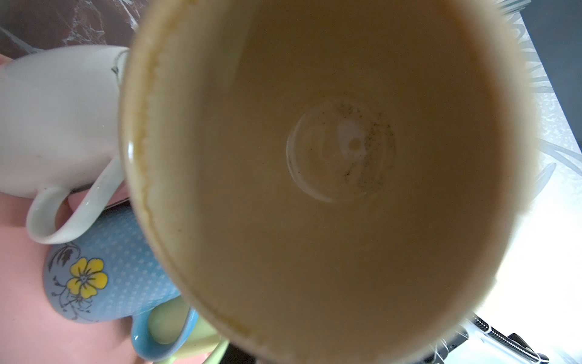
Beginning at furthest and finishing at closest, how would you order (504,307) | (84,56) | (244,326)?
(504,307) → (84,56) → (244,326)

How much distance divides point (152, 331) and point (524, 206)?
24.1 cm

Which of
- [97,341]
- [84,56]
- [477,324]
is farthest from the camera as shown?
[477,324]

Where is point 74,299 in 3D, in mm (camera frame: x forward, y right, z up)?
(134, -141, -72)

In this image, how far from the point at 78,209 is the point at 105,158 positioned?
0.033 meters

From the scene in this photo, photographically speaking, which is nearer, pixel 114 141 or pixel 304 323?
pixel 304 323

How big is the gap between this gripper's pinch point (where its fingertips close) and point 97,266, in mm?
130

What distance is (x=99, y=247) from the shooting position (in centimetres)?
13.5

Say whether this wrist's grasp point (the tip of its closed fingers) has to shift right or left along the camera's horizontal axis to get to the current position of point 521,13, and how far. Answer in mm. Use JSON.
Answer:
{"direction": "right", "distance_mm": 735}

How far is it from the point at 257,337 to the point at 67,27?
0.311 m

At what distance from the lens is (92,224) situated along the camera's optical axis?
0.470 feet

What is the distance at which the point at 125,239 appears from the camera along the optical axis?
0.444 ft

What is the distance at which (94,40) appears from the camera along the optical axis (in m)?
0.223

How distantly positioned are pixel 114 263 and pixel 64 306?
0.151 ft

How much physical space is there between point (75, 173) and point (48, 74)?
50 millimetres

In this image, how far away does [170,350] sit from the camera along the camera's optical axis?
0.531 feet

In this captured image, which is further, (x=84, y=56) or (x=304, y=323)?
(x=84, y=56)

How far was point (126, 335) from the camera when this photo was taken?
0.177 meters

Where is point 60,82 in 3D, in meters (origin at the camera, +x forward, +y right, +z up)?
(0.106, -0.119, 0.048)

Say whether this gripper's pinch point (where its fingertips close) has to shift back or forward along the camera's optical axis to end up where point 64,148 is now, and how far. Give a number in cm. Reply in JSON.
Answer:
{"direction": "forward", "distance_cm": 1.9}

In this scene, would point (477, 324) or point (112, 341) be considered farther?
point (477, 324)

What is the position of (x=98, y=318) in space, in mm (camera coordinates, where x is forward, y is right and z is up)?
(145, -136, -91)

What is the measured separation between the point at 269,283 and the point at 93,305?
0.489 feet

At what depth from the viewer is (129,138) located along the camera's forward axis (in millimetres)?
53

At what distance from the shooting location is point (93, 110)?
4.34 inches

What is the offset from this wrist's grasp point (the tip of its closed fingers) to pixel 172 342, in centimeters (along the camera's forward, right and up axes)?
(7.3, -9.6, -7.2)

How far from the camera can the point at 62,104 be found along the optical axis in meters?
0.107
